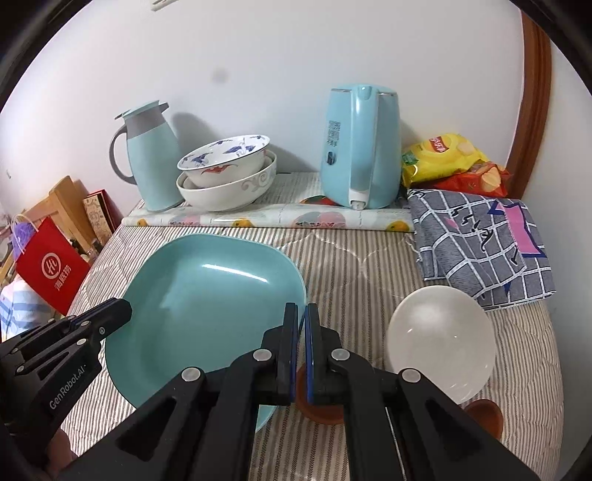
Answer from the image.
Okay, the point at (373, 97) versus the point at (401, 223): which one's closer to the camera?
The point at (373, 97).
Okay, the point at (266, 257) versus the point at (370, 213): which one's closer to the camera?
The point at (266, 257).
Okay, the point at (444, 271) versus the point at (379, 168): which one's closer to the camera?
The point at (444, 271).
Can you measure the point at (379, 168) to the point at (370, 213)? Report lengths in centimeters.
7.1 cm.
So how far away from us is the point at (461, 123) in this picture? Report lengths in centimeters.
34.7 cm.
